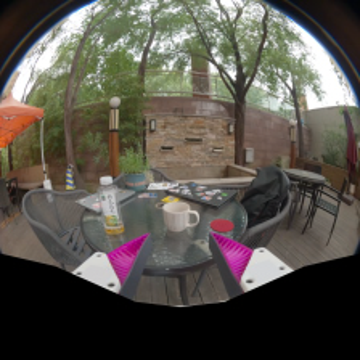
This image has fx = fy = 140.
> Tell me how far into the scene the white mug at (180, 216) sits, measured from the camera. Tell me briefly.
I'd say 0.43 m.
> depth from camera for the stone fireplace wall at (193, 137)
Tell me briefly.
Roughly 3.71 m.
> Tell me the distance from the viewpoint to the point at (255, 106). Tell me briefly.
Maybe 3.79 m.
> Estimate the camera's range to the small red cup at (222, 227). Tell me briefly.
That's 0.47 m.
> Estimate how far from the lens the point at (187, 267) is. Tell me briefly.
Around 0.29 m.
> In the actual world, the small red cup at (222, 227) is how far from the white mug at (180, 216)? Tell me briefly.
That's roughly 0.17 m.
